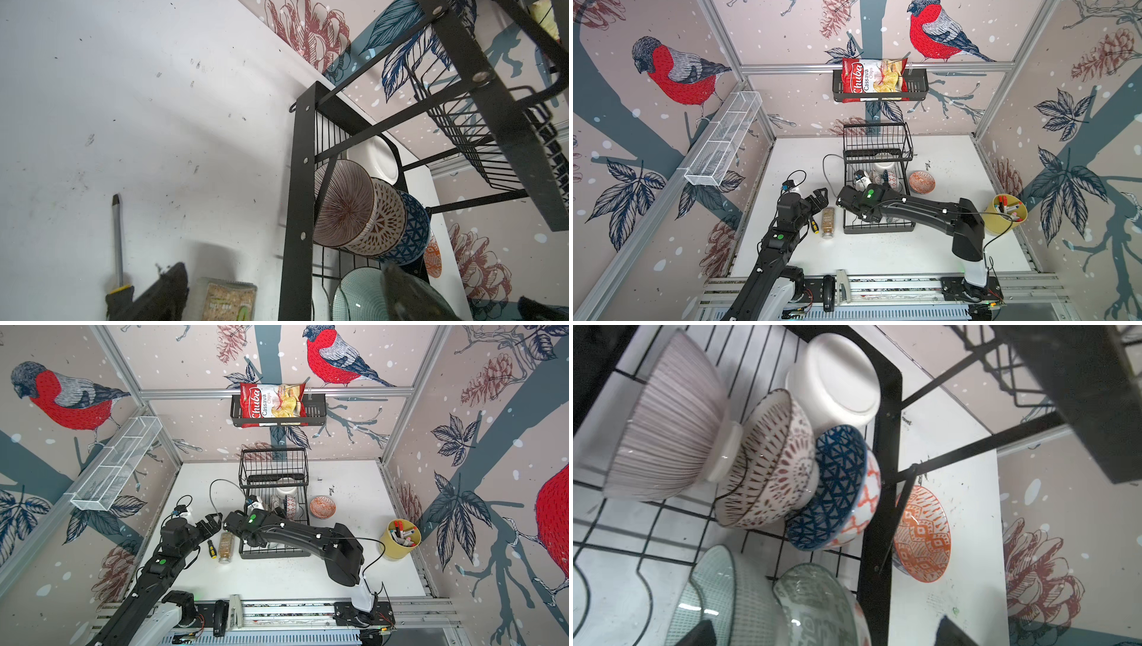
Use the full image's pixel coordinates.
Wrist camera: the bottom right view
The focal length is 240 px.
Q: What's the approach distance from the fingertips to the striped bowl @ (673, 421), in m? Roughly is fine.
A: 0.07 m.
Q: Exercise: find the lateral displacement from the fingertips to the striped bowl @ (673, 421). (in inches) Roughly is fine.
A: Left 3 in.
